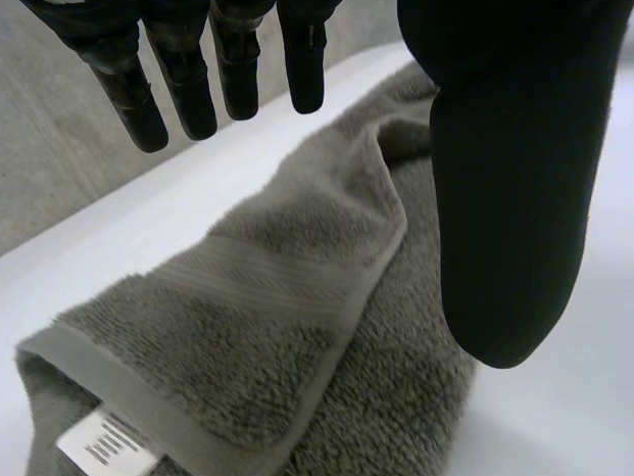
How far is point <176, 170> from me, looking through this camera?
~0.594 meters.
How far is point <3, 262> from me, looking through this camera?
~0.514 meters.
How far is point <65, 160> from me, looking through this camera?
~0.566 meters.
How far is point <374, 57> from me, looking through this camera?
~0.810 meters.
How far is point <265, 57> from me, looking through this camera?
~0.762 meters.
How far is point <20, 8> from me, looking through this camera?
~0.509 meters.
